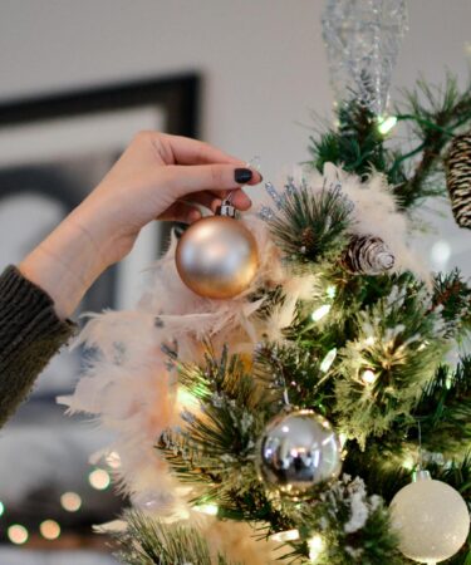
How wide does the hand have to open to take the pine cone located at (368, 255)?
0.029 m
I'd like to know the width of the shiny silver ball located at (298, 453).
0.060 m
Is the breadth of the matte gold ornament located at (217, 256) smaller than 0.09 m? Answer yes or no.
yes
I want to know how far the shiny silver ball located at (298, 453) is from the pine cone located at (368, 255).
0.162 m
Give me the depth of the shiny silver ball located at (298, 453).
0.729 m
